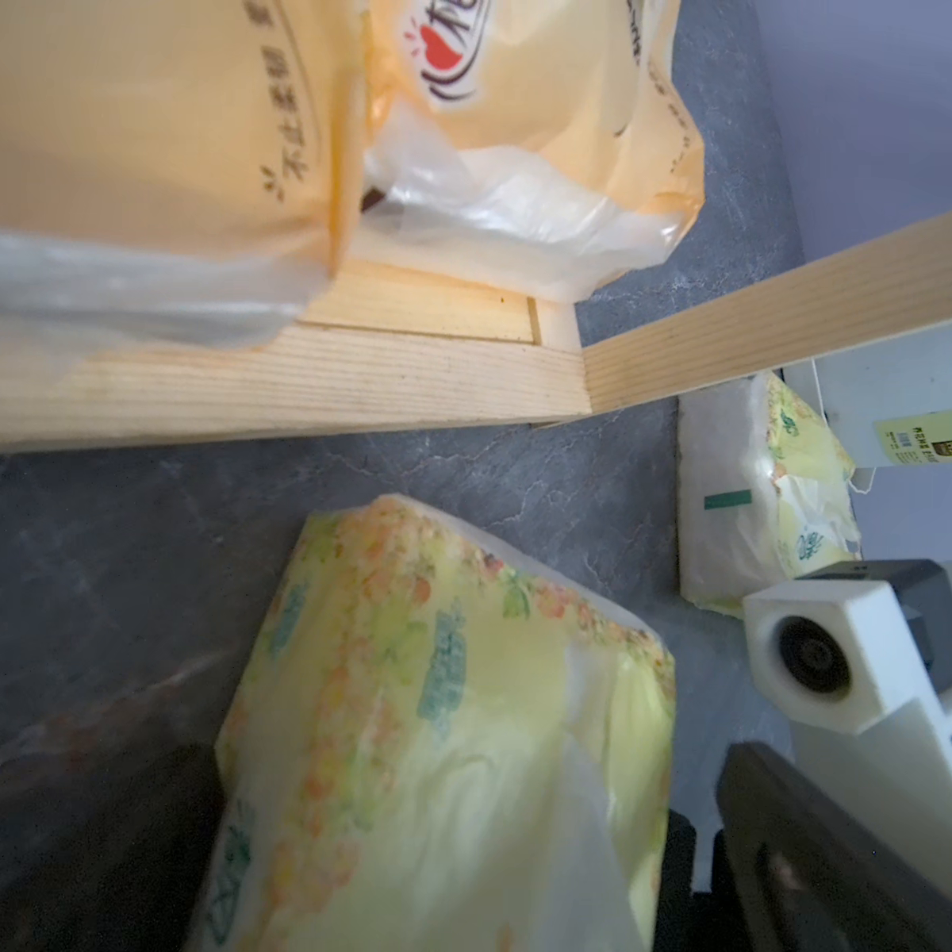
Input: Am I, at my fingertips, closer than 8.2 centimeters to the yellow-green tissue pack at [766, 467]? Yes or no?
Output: no
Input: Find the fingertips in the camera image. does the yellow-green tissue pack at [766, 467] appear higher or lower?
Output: higher
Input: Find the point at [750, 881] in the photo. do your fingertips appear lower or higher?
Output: higher
